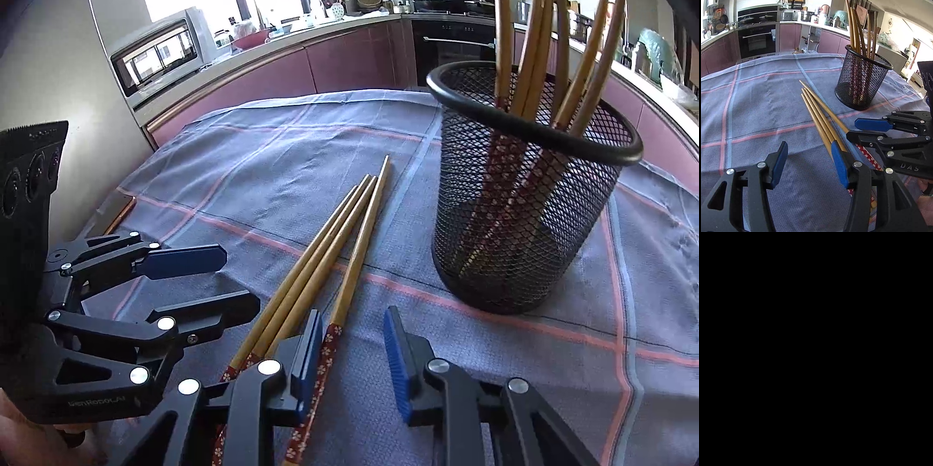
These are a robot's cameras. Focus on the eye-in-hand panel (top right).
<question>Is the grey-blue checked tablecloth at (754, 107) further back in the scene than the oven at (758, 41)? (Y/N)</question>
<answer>N</answer>
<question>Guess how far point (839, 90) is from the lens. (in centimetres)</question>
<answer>That's 19.7 cm.</answer>
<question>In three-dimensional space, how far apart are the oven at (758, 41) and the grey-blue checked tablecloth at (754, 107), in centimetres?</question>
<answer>Straight line: 222.5 cm.</answer>
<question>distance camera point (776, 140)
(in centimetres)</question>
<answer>Somewhere near 12.7 cm.</answer>
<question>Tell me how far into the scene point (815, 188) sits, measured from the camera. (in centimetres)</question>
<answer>Looks like 9.9 cm.</answer>
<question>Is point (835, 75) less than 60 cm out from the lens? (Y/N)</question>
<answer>Y</answer>
